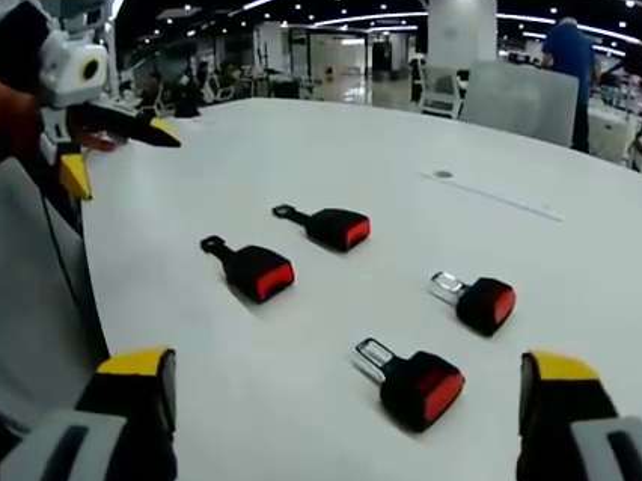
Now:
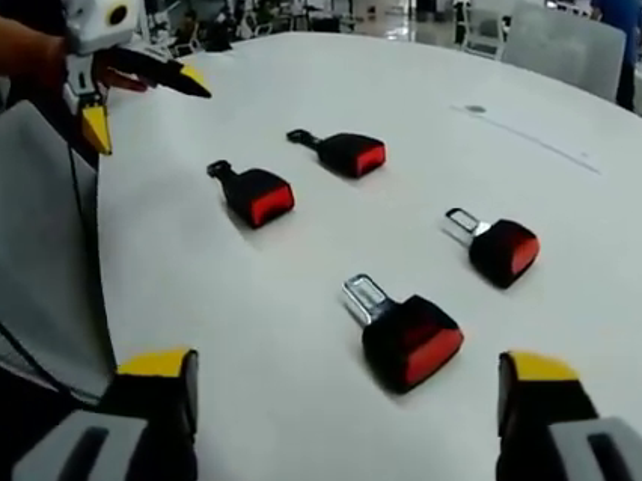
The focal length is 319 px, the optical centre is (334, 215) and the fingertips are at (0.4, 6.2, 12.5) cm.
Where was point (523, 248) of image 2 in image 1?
[502, 299]
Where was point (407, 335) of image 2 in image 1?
[420, 382]
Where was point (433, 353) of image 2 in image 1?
[442, 395]
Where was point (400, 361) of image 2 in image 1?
[419, 403]
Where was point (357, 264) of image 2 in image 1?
[361, 329]
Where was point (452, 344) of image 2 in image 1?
[456, 387]
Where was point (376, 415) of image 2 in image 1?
[400, 452]
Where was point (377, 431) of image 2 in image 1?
[403, 466]
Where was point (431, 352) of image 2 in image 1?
[441, 394]
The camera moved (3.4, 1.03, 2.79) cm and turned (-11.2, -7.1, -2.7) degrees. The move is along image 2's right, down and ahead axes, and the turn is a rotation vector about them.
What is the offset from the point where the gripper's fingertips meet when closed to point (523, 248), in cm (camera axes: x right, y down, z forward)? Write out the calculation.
Same point in image 1: (502, 299)
Lens distortion: significant, but it mostly cancels in the depth
Without the rotation = (502, 299) rotated by (11.2, 7.1, 2.7) degrees = (546, 248)
Shift in x = 546 - 523 = 23 px
Pixels from centre = 546 - 334 = 212 px
Depth = (focal length * move right - pixels from centre * move ahead) / shift = (319 * 3.4 - 212 * 2.79) / 23 = (1084.6 - 591.48) / 23 = 493.12 / 23 = 21.4 cm
Right of the camera ~ 14.5 cm
Down from the camera ~ 2.5 cm
Offset = (right, down, depth) - fingertips = (14.5, 2.5, 21.4) - (0.4, 6.2, 12.5) = (14.1, -3.7, 8.9) cm
Between the fingers? no
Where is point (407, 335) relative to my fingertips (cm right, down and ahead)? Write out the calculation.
Same point in image 1: (420, 382)
Lens distortion: too large to triangulate
Depth ~ 16.2 cm
Right of the camera ~ 4.0 cm
Down from the camera ~ 6.5 cm
Offset = (right, down, depth) - fingertips = (4.0, 6.5, 16.2) - (0.4, 6.2, 12.5) = (3.6, 0.3, 3.7) cm
Between the fingers? no
